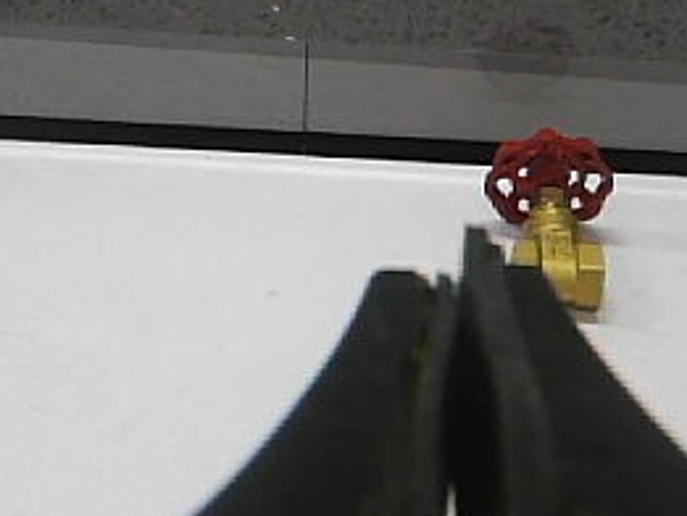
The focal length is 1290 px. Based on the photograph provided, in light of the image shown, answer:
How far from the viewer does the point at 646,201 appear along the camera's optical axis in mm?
565

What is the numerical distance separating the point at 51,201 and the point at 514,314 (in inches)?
18.44

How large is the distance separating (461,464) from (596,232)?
438 millimetres

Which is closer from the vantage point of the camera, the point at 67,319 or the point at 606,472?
the point at 606,472

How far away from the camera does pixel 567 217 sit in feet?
1.639

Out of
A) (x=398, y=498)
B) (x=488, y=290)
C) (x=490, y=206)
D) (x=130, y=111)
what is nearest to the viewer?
(x=398, y=498)

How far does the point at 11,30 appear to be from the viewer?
0.585 metres

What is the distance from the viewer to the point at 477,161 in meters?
0.603

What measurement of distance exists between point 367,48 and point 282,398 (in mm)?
190

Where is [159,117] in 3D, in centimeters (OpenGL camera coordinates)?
(-8.6, 6.6, -60.9)

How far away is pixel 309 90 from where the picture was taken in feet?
1.948

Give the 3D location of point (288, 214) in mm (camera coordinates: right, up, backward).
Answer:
(-23, 18, -552)

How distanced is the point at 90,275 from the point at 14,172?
0.310 feet

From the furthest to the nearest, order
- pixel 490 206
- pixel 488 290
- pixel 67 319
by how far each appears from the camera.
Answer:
1. pixel 490 206
2. pixel 67 319
3. pixel 488 290

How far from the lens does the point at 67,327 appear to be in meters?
0.480

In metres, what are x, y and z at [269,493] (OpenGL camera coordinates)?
(-0.004, -0.014, -0.085)

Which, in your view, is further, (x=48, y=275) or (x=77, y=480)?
(x=48, y=275)

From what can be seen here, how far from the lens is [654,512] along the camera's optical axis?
0.080m

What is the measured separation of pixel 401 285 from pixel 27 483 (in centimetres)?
31.5

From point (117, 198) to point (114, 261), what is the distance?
51 millimetres

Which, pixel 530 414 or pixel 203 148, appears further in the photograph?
pixel 203 148

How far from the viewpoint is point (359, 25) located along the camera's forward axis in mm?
565

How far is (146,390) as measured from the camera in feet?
1.475
